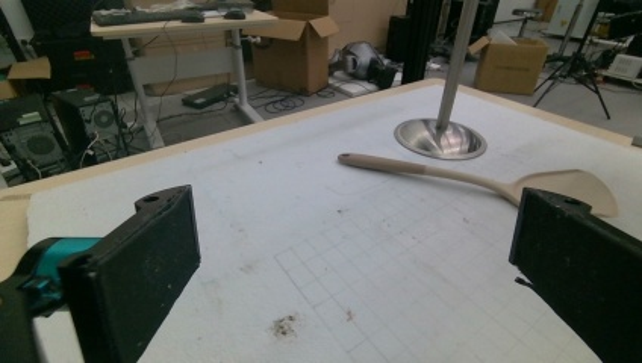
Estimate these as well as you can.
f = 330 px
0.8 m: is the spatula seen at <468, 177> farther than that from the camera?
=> no
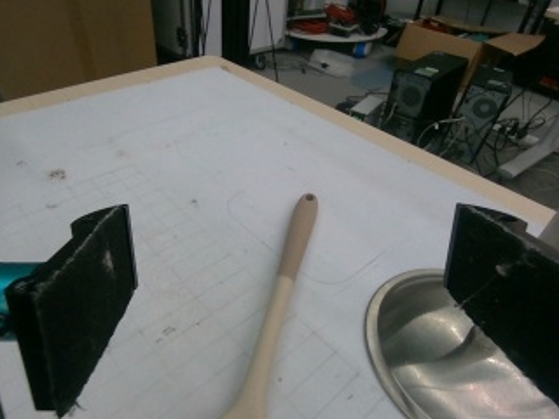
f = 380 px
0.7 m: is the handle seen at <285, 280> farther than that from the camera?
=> no
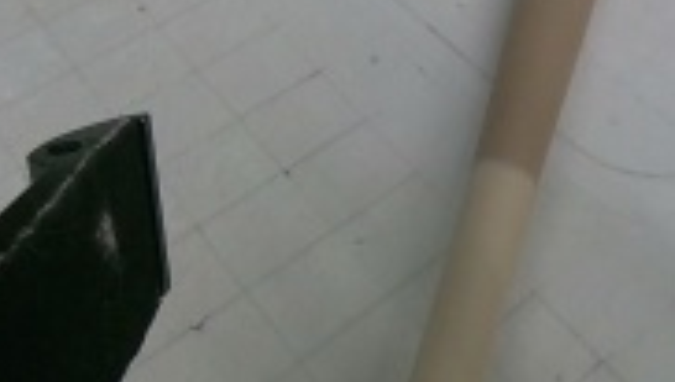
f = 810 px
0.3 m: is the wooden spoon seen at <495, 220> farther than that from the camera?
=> no
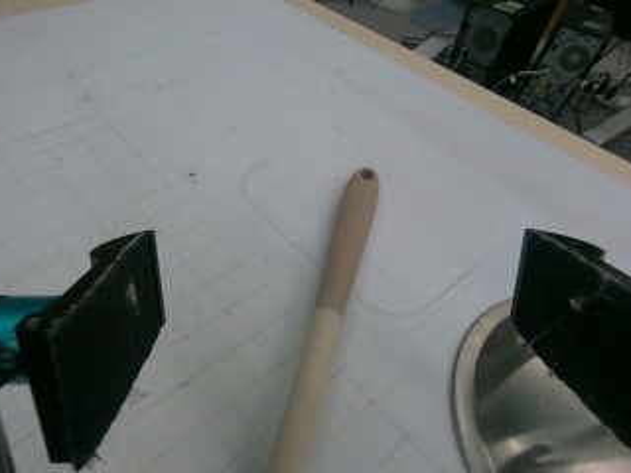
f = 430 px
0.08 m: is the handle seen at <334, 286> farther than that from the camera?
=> yes
